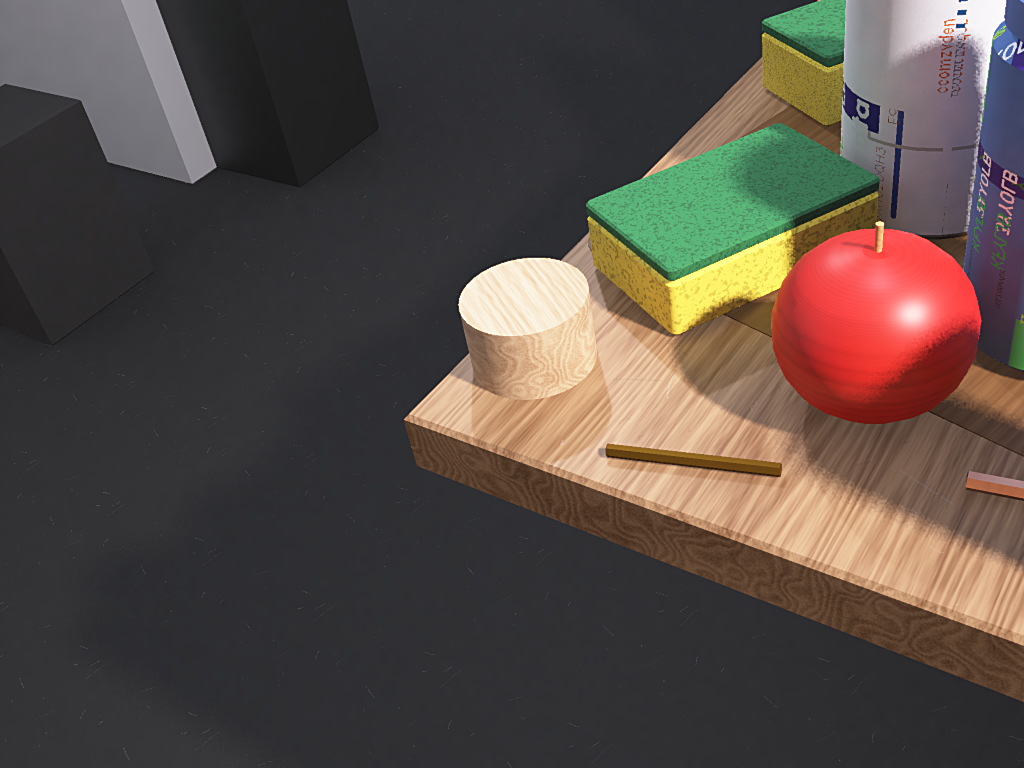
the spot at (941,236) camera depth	460 mm.
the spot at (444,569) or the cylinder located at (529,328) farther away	The spot at (444,569).
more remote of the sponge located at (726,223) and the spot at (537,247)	The spot at (537,247).
